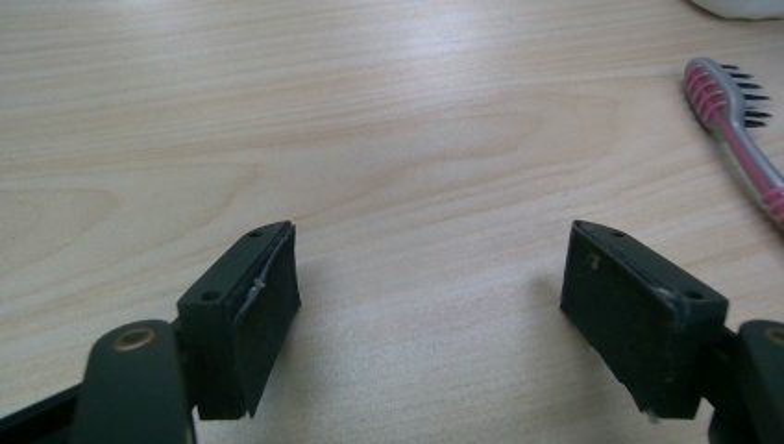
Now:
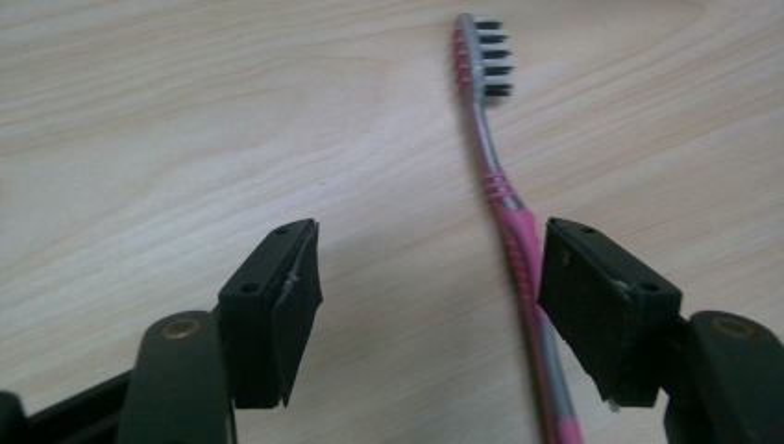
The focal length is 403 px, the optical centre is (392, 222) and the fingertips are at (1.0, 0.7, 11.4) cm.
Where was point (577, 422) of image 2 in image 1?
out of view
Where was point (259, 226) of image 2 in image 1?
[493, 229]
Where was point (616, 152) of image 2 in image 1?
out of view
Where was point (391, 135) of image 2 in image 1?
[635, 158]
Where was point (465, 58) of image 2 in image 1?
[714, 87]
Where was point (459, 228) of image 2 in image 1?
[739, 255]
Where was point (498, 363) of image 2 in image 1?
out of view
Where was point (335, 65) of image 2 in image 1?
[565, 100]
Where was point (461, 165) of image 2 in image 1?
[724, 190]
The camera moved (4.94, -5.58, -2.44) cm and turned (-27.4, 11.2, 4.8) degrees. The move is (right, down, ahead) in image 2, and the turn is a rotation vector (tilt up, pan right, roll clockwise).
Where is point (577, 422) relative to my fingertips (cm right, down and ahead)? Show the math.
Match in image 1: out of view, so can't triangulate
Depth ≈ 13.9 cm
Right of the camera ≈ 6.5 cm
Down from the camera ≈ 7.0 cm
From the fingertips = (right, down, depth) − fingertips = (6.5, 7.0, 13.9) − (1.0, 0.7, 11.4) = (5.5, 6.3, 2.5) cm
Would the fingertips close on that exact spot? no
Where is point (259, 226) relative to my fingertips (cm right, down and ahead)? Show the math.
Match in image 1: (493, 229)
Lens distortion: small
Corrected for the turn = (493, 229) rotated by (27.4, -11.2, -4.8) degrees = (409, 18)
Parallax in y = 18 − 226 = -208 px
Pixels from centre = 18 − 222 = -204 px
Depth = (focal length × move down − pixels from centre × move ahead) ÷ parallax = (403 × (-5.58) − (-204) × (-2.44)) ÷ (-208) = (-2248.74 − 497.76) ÷ (-208) = -2746.5 ÷ (-208) = 13.2 cm
Right of the camera = (x − centre x) × depth ÷ focal length = (259 − 392) × 13.2 ÷ 403 = -4.4 cm
Down from the camera = (y − centre y) × depth ÷ focal length = (226 − 222) × 13.2 ÷ 403 = 0.1 cm
From the fingertips = (right, down, depth) − fingertips = (-4.4, 0.1, 13.2) − (1.0, 0.7, 11.4) = (-5.4, -0.6, 1.8) cm
Would the fingertips close on that exact spot? no
